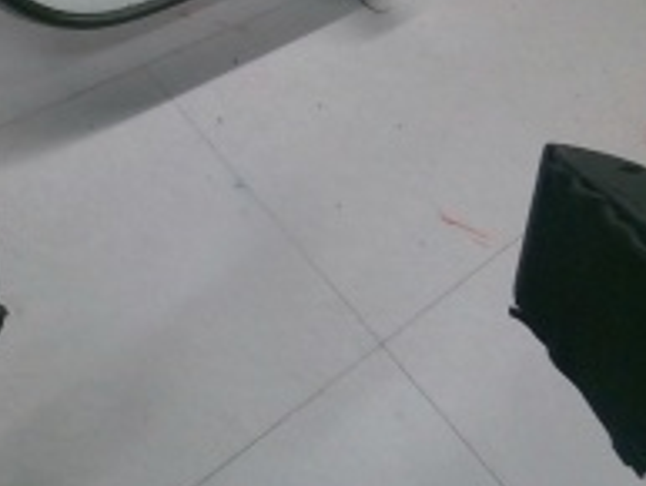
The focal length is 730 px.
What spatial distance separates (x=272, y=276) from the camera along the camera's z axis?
0.166 meters

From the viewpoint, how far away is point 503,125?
21.5 cm

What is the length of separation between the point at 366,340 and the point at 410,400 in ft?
0.052

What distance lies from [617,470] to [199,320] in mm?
97

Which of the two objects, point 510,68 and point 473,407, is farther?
point 510,68

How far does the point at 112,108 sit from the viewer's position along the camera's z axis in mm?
176

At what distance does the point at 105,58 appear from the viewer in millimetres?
183

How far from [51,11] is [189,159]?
0.155ft

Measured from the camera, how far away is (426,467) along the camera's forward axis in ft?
0.507

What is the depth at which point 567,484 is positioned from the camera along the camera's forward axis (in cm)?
16.3

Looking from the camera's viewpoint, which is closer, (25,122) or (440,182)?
(25,122)

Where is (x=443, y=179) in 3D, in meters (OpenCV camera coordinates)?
(0.030, -0.017, 0.197)

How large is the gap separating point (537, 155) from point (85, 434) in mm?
143

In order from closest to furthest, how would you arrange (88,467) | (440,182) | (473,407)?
(88,467) < (473,407) < (440,182)

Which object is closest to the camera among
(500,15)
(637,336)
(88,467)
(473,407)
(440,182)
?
(637,336)

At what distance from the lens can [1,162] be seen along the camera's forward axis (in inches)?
6.26

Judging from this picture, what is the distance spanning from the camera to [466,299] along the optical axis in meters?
0.180

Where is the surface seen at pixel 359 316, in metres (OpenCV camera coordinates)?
(0.008, 0.017, 0.168)

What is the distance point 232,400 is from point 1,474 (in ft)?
0.155

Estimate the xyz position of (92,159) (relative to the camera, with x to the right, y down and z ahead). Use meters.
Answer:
(-0.055, -0.020, 0.167)

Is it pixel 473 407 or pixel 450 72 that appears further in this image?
pixel 450 72

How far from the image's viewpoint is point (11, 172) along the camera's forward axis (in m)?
0.159

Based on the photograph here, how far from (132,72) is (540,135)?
115 mm
